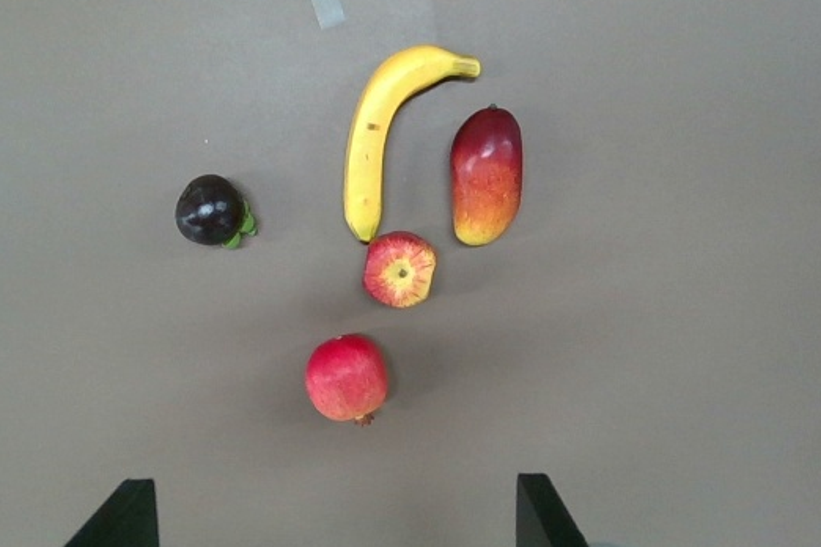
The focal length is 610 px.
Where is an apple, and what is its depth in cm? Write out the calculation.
Position in the image: (400, 264)
Opposite edges: (394, 305), (404, 232)
Size in the image = sqrt((404 - 394)^2 + (305 - 232)^2) = 74 px
True size: about 6.4 cm
Depth = focal length * true size / size in the image = 610 * 6.4 / 74 = 52.8 cm
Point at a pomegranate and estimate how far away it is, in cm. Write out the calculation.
Position in the image: (345, 374)
Opposite edges: (339, 419), (354, 334)
Size in the image = sqrt((354 - 339)^2 + (419 - 334)^2) = 86 px
True size: about 7.9 cm
Depth = focal length * true size / size in the image = 610 * 7.9 / 86 = 56.0 cm
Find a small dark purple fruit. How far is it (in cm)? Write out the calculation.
Position in the image: (211, 209)
Opposite edges: (190, 182), (234, 247)
Size in the image = sqrt((234 - 190)^2 + (247 - 182)^2) = 78 px
True size: about 7.0 cm
Depth = focal length * true size / size in the image = 610 * 7.0 / 78 = 54.7 cm
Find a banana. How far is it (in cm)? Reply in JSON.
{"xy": [414, 68], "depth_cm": 52.0}
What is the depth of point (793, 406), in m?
0.62
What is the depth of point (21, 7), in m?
0.54
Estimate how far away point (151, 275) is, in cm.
58.8
